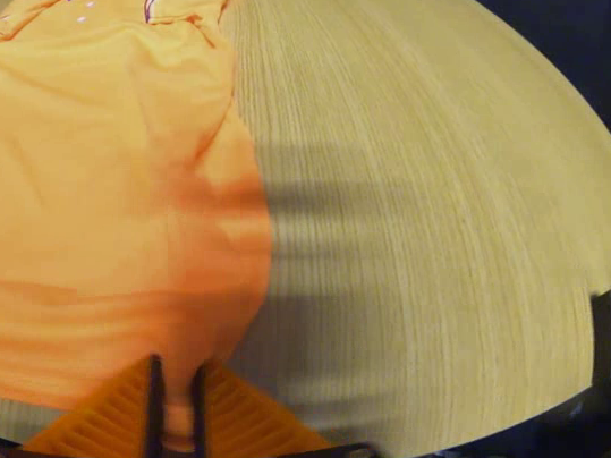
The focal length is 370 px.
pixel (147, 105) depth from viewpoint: 208 mm
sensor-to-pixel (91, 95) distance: 205 mm
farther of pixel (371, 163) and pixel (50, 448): pixel (371, 163)
